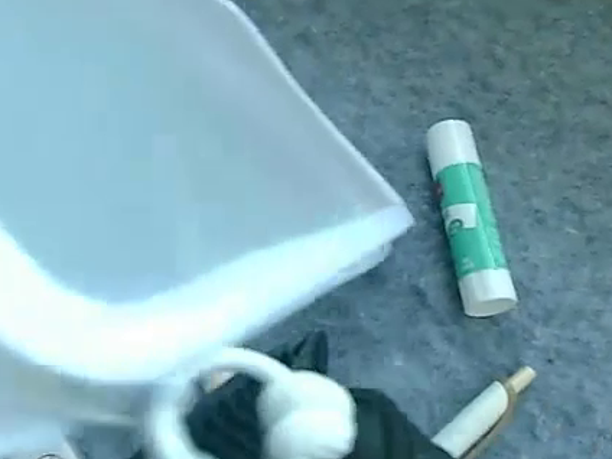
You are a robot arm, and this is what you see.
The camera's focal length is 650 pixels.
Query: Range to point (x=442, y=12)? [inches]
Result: 12.9in
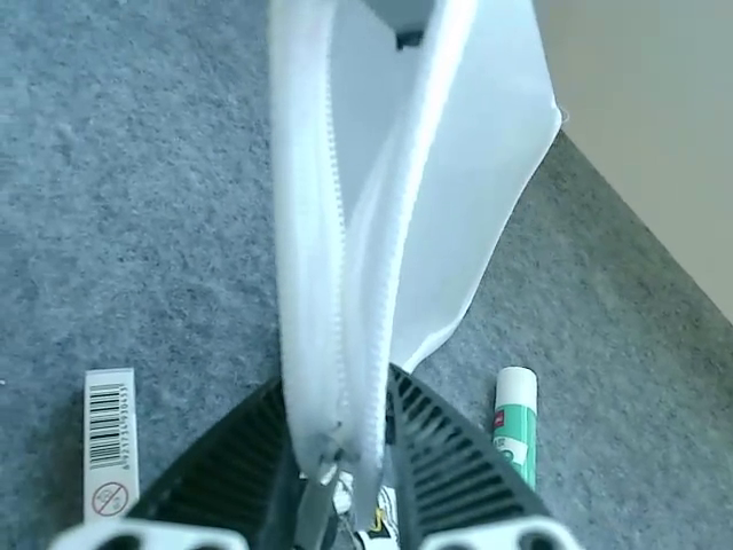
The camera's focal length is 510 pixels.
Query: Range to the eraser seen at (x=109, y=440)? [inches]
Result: 6.8in
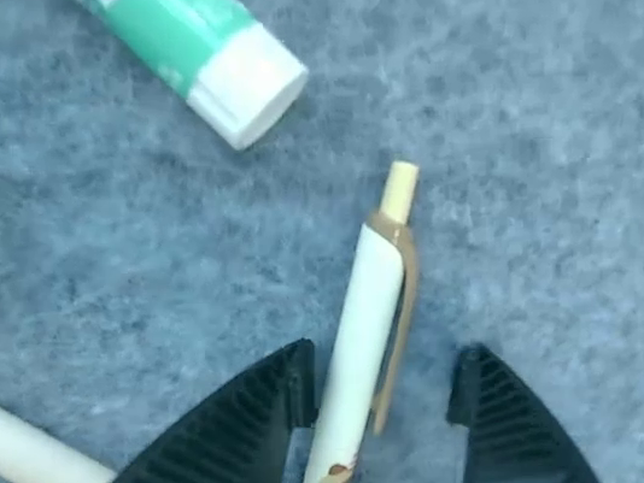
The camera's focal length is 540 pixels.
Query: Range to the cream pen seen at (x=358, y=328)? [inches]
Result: 4.6in
